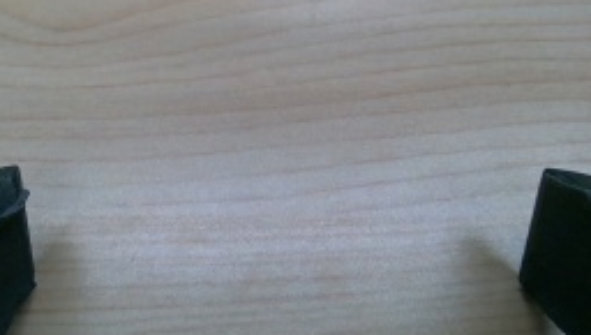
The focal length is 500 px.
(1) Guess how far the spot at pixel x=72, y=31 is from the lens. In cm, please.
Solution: 11.4 centimeters
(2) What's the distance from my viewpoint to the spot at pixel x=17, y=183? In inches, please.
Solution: 2.9 inches
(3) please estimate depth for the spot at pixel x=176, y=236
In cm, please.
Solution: 9.7 centimeters
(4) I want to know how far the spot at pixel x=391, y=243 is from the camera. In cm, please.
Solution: 10.2 centimeters
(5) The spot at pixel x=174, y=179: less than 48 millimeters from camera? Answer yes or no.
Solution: No
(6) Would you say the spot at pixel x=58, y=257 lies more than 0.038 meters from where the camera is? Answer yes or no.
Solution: Yes
